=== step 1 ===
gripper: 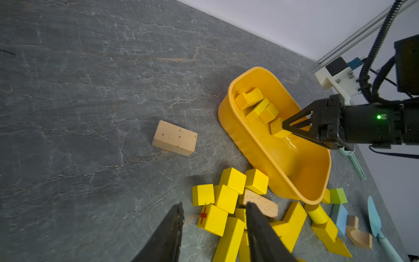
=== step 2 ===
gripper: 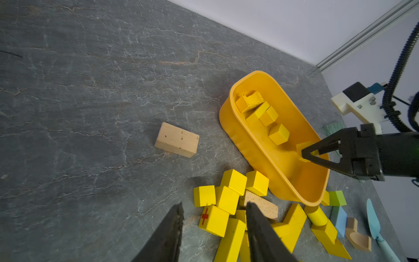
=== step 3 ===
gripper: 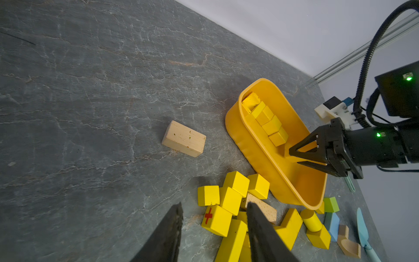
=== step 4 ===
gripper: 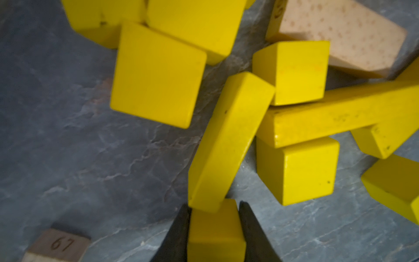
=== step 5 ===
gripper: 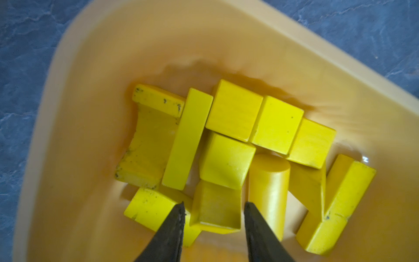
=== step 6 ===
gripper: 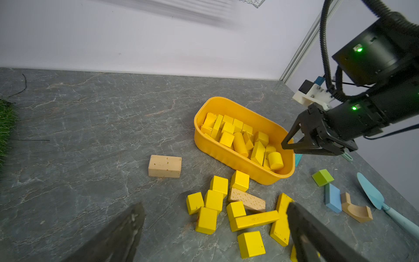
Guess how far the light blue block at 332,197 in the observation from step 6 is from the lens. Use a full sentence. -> Looking through the camera, the light blue block at 332,197 in the observation from step 6 is about 14.0 inches away.
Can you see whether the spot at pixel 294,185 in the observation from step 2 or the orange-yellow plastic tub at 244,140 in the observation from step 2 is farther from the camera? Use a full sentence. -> Between the orange-yellow plastic tub at 244,140 in the observation from step 2 and the spot at pixel 294,185 in the observation from step 2, the one that lies farther from the camera is the spot at pixel 294,185 in the observation from step 2.
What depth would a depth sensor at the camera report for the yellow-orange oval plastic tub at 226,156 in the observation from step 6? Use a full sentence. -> The yellow-orange oval plastic tub at 226,156 in the observation from step 6 appears at a camera distance of 12.6 inches.
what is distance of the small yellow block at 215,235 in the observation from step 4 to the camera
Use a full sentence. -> In camera coordinates, the small yellow block at 215,235 in the observation from step 4 has a depth of 2.7 inches.
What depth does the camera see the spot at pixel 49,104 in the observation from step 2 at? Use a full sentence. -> The camera sees the spot at pixel 49,104 in the observation from step 2 at a depth of 7.4 inches.
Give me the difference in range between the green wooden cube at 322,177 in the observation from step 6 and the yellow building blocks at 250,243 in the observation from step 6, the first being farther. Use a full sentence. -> How much farther the green wooden cube at 322,177 in the observation from step 6 is than the yellow building blocks at 250,243 in the observation from step 6 from the camera: 5.6 inches.
